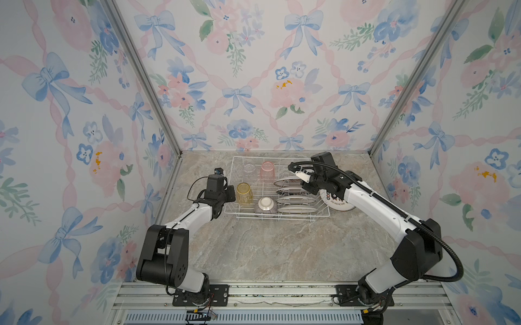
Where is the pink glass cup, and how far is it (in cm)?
(268, 174), 101.8 cm
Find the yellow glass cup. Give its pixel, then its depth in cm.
(245, 194), 91.7 cm
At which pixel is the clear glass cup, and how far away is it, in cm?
(249, 167), 101.8 cm
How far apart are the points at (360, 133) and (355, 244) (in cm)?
62.8
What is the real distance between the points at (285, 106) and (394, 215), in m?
0.733
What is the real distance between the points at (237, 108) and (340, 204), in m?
0.713
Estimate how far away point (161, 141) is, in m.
1.090
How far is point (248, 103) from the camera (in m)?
1.019
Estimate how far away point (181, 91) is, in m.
0.968
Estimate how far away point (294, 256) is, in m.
0.849
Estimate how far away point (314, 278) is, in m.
0.798
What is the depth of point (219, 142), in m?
1.218
